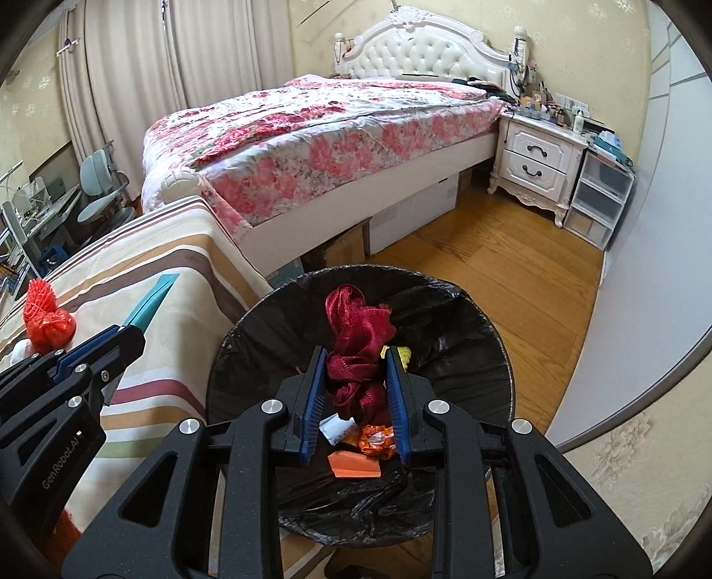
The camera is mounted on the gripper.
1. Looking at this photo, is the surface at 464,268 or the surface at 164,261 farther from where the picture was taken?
the surface at 464,268
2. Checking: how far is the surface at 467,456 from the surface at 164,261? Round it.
29 cm
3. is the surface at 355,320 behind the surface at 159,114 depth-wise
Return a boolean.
false
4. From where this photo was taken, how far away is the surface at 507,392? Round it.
18 cm
